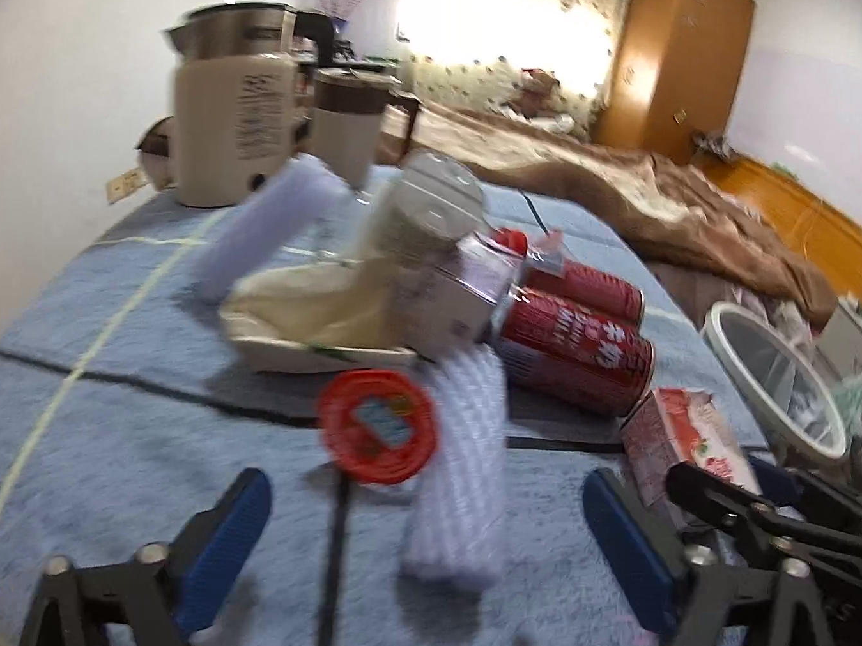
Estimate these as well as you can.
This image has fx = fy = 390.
[request] Quick one: is the red round lid at (375, 417) under 30 millimetres wide? Write 1 for yes and 0 for no.
[reply] 0
[request] Please report the distance between the lens and the red round lid at (375, 417).
[reply] 142 millimetres
